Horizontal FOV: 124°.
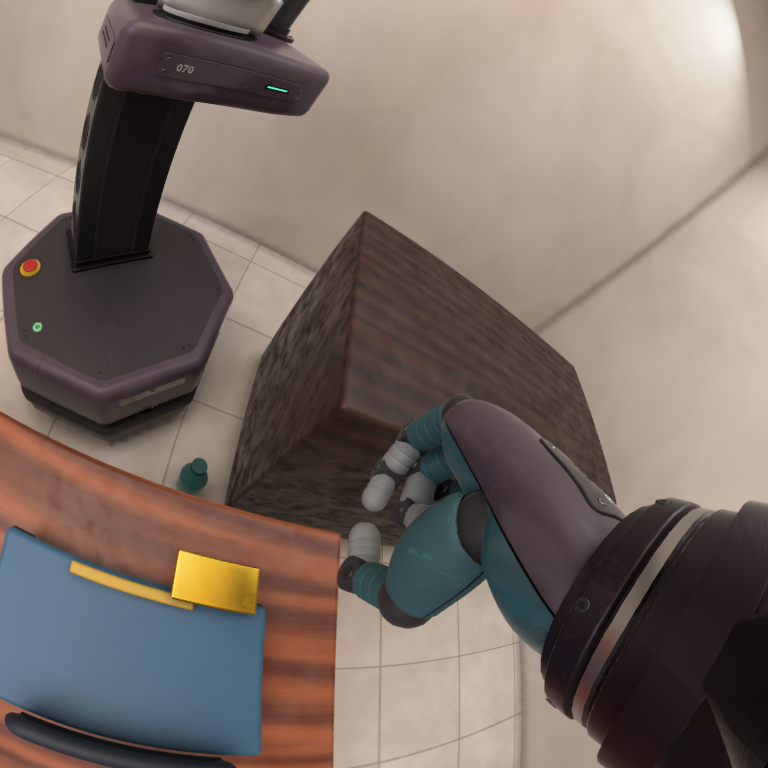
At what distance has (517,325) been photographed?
0.83m

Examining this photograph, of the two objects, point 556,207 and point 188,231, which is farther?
point 556,207

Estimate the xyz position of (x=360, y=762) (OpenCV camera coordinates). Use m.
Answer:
(-0.058, 0.940, 0.512)

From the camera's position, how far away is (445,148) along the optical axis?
94.1 cm

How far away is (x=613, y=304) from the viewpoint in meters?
1.24

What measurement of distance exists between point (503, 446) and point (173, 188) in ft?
4.65

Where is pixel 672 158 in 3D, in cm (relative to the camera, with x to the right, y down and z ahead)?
(107.1, -83.8, 80.7)

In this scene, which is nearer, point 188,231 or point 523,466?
point 523,466

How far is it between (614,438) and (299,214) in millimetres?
1381

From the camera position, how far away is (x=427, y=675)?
761mm

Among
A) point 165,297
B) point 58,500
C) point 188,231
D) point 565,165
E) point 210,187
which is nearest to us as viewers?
point 58,500

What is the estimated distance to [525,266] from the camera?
1294 mm

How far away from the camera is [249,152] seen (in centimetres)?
93.4

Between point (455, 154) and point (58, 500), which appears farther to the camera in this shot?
point (455, 154)

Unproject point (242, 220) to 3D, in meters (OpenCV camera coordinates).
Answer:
(-0.524, -0.606, 1.143)

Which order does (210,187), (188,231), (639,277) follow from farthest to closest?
(639,277) > (210,187) > (188,231)

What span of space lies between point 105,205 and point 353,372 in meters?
0.55

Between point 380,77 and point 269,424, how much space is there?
99.5cm

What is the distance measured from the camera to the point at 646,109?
2.278ft

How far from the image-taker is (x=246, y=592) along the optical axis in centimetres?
22.6

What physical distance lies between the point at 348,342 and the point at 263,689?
399 millimetres

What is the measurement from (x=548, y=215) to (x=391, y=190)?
0.58 meters

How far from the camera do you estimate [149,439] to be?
0.68 metres
